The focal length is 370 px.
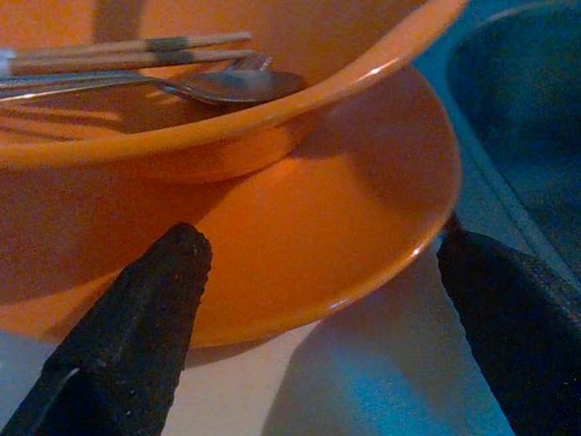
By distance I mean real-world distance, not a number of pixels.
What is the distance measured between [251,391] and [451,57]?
0.204 metres

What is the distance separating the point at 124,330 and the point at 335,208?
0.253 ft

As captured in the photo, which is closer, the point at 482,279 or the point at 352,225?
the point at 482,279

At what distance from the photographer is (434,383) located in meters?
0.097

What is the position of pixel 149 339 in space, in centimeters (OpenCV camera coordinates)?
(-2.6, 2.2, 6.6)

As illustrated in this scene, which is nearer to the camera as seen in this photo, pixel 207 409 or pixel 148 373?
pixel 148 373

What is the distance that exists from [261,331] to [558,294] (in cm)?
6.4

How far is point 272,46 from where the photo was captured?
16.2cm

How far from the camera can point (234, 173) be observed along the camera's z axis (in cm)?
12.7

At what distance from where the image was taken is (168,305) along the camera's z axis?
7.4 cm

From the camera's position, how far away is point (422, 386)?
0.097 metres

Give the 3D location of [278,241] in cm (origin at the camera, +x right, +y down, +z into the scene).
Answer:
(-0.5, 0.7, 11.6)

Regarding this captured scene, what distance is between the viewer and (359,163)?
133 millimetres

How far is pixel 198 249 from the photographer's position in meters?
0.091

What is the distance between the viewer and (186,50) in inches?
5.64

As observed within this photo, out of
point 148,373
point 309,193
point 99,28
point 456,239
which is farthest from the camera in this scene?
point 99,28
